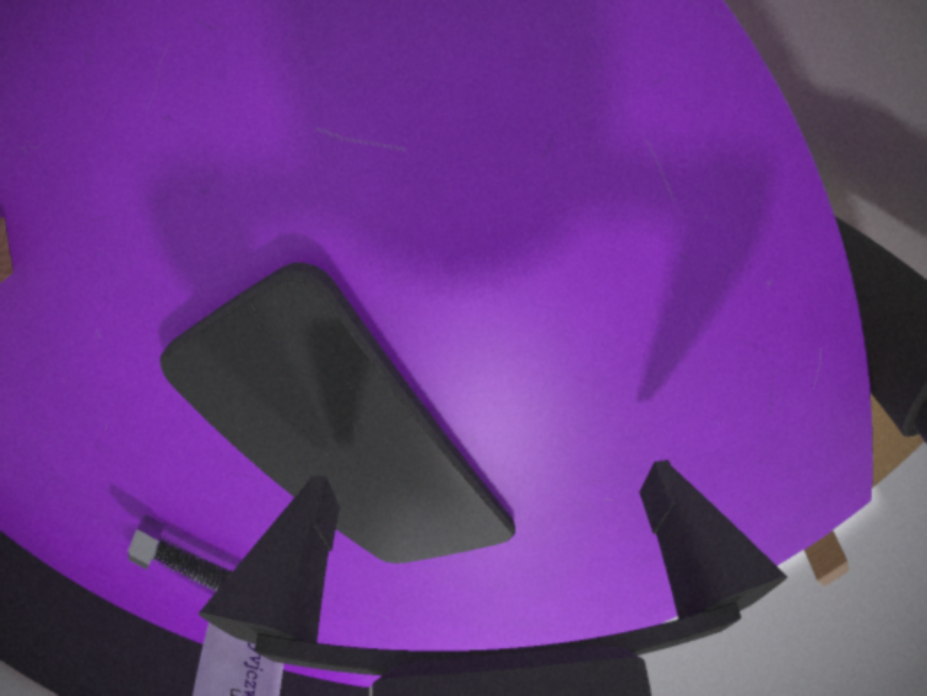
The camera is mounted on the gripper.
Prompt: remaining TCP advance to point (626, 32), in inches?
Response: 0.9

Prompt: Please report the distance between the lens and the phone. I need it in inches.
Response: 5.0

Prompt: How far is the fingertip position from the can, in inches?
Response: 11.7

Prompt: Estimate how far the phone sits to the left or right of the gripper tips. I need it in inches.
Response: 2.0 left

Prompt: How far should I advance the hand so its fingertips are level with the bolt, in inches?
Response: 0.2

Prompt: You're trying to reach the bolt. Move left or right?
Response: left

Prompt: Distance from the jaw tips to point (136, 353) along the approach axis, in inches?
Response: 0.9

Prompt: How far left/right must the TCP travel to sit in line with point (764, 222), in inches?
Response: 3.2 right

